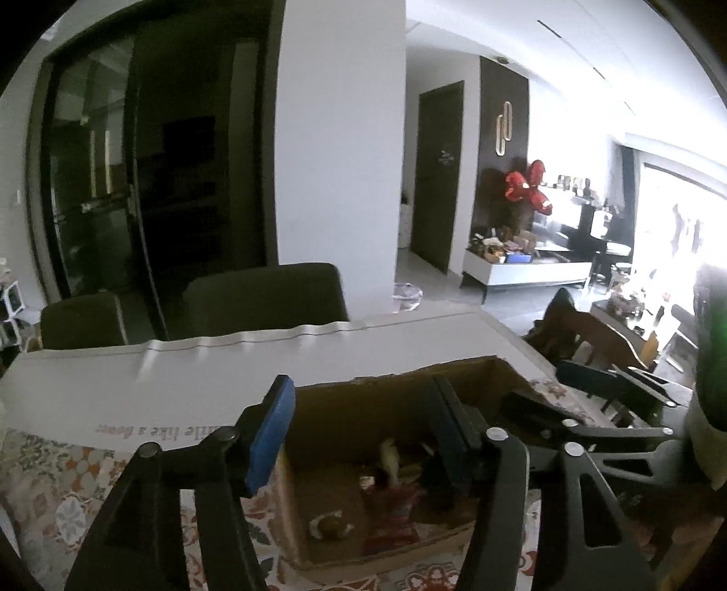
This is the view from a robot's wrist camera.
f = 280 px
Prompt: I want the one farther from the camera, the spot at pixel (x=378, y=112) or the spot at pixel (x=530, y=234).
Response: The spot at pixel (x=530, y=234) lies farther out.

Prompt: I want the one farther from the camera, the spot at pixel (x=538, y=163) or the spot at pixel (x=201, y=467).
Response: The spot at pixel (x=538, y=163) lies farther out.

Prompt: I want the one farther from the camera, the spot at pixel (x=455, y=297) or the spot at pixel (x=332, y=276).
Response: The spot at pixel (x=455, y=297) lies farther out.

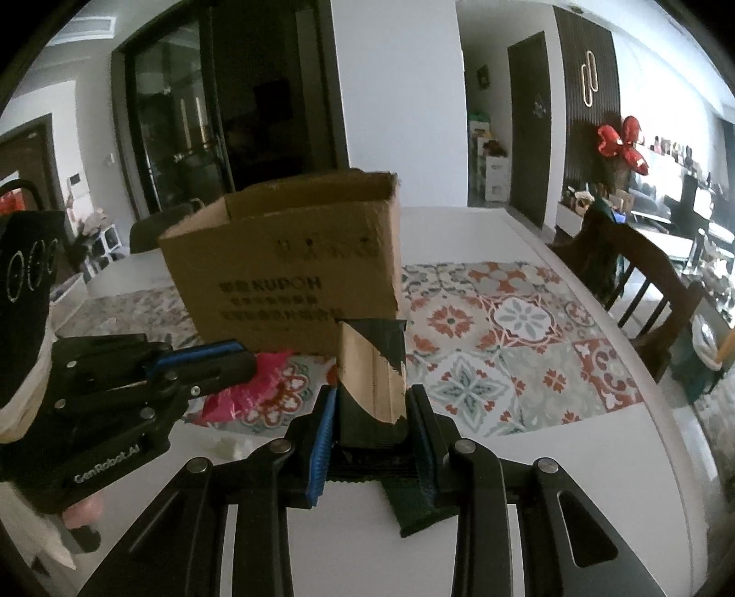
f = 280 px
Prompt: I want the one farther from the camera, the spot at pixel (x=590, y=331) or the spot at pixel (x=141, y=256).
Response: The spot at pixel (x=141, y=256) lies farther out.

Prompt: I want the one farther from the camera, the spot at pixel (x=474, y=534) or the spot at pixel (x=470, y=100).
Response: The spot at pixel (x=470, y=100) lies farther out.

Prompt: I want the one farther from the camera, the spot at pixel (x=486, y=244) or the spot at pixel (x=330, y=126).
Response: The spot at pixel (x=330, y=126) lies farther out.

